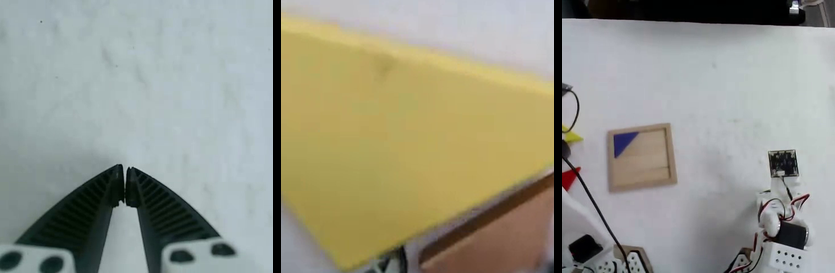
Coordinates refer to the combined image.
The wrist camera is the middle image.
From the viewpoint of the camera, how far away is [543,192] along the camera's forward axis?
11.4 cm

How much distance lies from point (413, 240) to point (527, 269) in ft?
0.09

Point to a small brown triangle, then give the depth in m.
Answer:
(492,264), 0.120 m

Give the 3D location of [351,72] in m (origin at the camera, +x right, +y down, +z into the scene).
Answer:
(-0.012, -0.012, 0.106)

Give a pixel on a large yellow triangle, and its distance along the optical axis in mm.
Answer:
(364, 141), 110 mm

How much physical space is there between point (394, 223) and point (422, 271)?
0.01 metres

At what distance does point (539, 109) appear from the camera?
0.10 meters

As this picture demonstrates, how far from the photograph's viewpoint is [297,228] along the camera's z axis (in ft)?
0.40

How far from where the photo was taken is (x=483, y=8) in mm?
104

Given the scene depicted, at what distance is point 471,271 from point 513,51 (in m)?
0.05

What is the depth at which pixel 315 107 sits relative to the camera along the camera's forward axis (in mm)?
109

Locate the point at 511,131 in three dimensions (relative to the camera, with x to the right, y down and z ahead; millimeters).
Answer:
(18, -1, 106)

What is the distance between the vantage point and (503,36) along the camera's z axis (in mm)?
105

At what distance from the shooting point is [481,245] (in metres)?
0.12

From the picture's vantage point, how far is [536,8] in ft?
0.34
